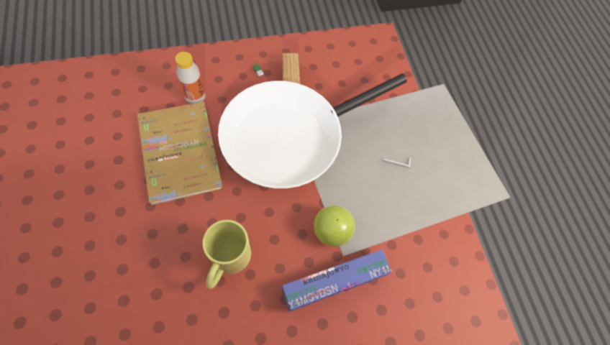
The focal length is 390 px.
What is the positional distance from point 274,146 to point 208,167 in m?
0.136

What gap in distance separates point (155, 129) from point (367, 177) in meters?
0.436

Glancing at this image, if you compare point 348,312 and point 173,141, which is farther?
point 173,141

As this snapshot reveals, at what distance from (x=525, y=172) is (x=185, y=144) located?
1.692 m

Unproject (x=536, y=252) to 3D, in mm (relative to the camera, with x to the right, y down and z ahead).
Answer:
(1015, 352, 1697)

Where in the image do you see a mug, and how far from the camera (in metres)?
[226, 249], 0.699 metres

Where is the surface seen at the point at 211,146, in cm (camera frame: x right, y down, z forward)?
(-18.5, -5.2, 76.9)

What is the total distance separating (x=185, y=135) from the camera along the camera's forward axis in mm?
774

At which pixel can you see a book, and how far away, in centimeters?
[178,153], 75.7 centimeters

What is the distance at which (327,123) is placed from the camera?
800 millimetres

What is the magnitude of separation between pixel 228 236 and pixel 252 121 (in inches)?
9.73

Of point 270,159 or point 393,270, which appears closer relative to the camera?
point 393,270

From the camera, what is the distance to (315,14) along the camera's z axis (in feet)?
7.088

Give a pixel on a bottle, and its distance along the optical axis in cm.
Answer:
(189, 78), 74.3 cm

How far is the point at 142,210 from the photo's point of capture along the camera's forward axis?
71.9cm

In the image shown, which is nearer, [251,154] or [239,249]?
[239,249]

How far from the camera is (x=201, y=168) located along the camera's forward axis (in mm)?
748

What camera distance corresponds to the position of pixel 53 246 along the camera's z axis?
26.81 inches

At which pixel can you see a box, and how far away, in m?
(335, 280), 0.653 m

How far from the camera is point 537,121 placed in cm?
198.5

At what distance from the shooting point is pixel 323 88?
2.830 ft
